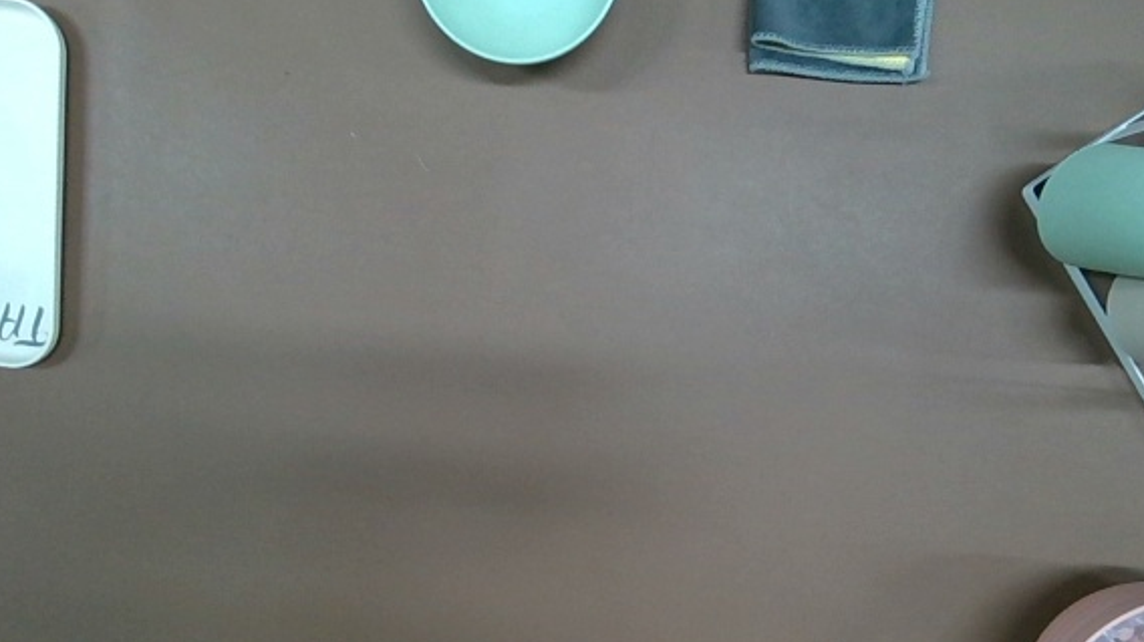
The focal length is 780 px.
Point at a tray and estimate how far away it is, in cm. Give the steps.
Location: (19, 39)
Opposite edges: (21, 1), (21, 367)
Span in pixels = 367 − 1 = 366 px
Physical span ≈ 26.5 cm
Depth = focal length × physical span ÷ span in pixels = 780 × 26.5 ÷ 366 = 56.5 cm
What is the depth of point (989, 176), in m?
0.552
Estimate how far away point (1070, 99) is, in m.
0.543
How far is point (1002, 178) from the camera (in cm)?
55.2
